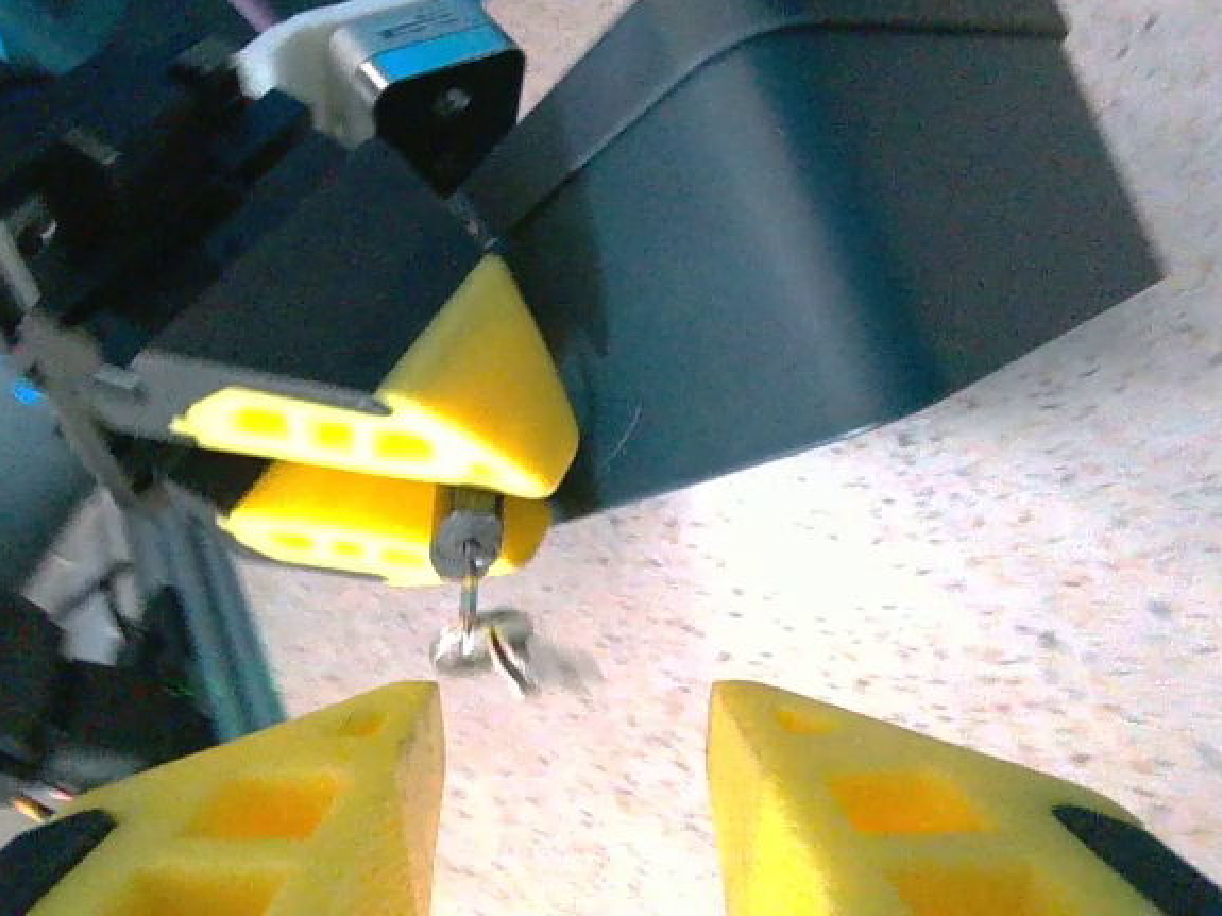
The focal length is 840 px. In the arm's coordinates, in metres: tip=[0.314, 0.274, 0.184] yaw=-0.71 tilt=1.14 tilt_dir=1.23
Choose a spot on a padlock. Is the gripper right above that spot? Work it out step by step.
Padlock: at (464, 528)
Spot straight below the gripper: (990, 830)
Offset right in the picture ≈ -0.041 m
Offset up in the picture ≈ 0.042 m
Picture right, in the arm's axes = (cos(yaw), sin(yaw)) = (cos(-0.71), sin(-0.71)) = (0.758, -0.652)
Picture up, in the arm's axes = (-sin(yaw), cos(yaw)) = (0.652, 0.758)
Move = offset right × picture right + offset up × picture up = -0.041 × (0.758, -0.652) + 0.042 × (0.652, 0.758) = (-0.004, 0.059) m
Goal = tip + move = (0.314, 0.274) + (-0.004, 0.059) = (0.310, 0.333) m
Length of the move = √((-0.004)² + 0.059²) = 0.059 m
Lined up (within 0.02 m)? 0.059 ≥ 0.02, so no
